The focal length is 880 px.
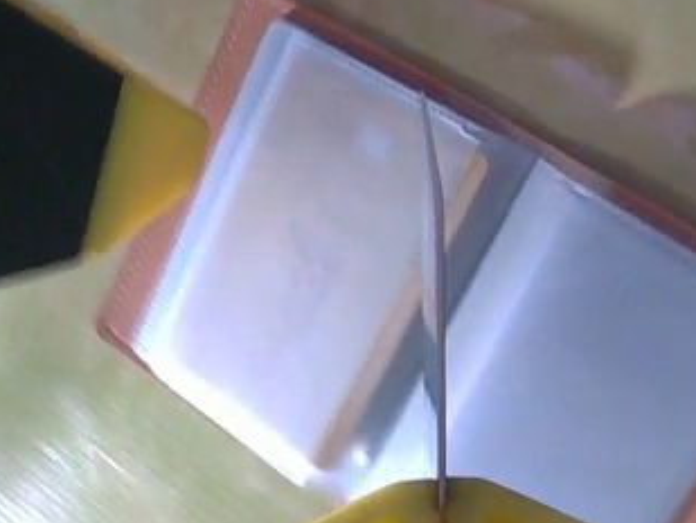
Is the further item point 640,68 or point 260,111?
point 260,111

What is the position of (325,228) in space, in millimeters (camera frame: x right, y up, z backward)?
(-5, 8, -204)

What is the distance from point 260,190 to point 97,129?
60 millimetres

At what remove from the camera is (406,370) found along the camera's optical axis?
0.201m

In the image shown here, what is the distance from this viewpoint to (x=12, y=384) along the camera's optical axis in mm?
273

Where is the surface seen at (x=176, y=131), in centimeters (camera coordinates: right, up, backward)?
(-3.3, 2.6, -17.4)

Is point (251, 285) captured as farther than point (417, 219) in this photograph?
Yes

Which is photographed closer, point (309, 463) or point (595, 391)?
point (595, 391)

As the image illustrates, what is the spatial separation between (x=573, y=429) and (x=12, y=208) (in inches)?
4.62

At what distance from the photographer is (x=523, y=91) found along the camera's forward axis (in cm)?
19.1

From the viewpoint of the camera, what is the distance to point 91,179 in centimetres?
15.9

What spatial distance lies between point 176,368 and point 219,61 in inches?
3.07

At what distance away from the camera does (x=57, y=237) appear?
0.160m

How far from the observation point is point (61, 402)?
26.5 centimetres

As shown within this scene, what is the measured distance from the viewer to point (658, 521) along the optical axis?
0.181 metres

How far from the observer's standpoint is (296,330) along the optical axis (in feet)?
0.693

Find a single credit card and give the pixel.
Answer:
[433,294]

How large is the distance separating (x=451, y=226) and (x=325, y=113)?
0.129 ft
